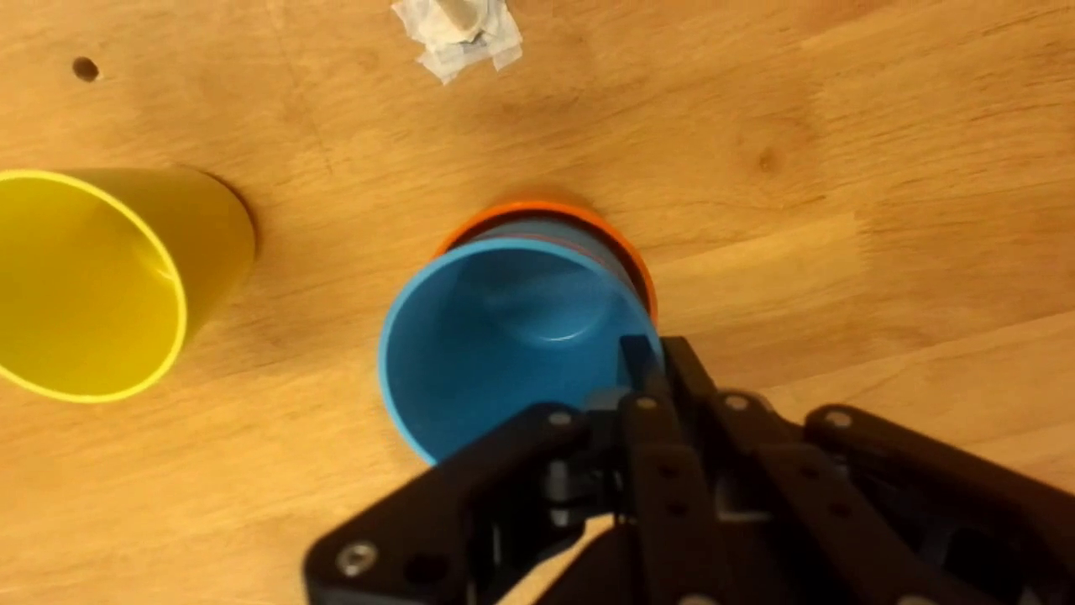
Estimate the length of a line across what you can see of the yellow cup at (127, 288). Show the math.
Real size ≈ 7.7 cm
Edges: (127, 169), (127, 396)
Size in the image = 396 − 169 = 227 px
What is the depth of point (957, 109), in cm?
25.9
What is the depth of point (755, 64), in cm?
25.2
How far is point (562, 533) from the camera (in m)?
0.123
